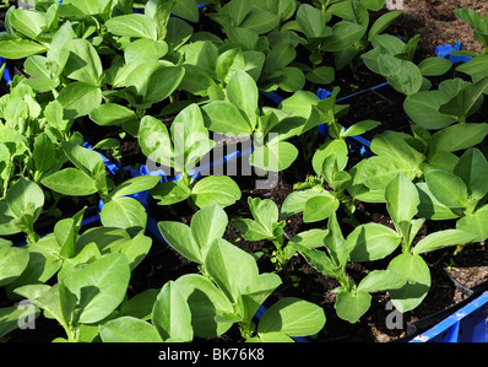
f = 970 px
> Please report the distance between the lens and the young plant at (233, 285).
72.6 centimetres or so.
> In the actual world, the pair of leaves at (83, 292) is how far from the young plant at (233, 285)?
approx 11.1 centimetres
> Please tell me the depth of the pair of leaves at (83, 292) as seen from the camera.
Looks like 70.7 centimetres.
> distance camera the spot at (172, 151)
87.8 centimetres or so.
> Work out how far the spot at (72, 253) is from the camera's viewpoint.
Depth: 78.1 centimetres.
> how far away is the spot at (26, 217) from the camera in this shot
Approximately 79.7 centimetres.
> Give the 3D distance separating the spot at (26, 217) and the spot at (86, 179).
Approximately 7.5 centimetres.
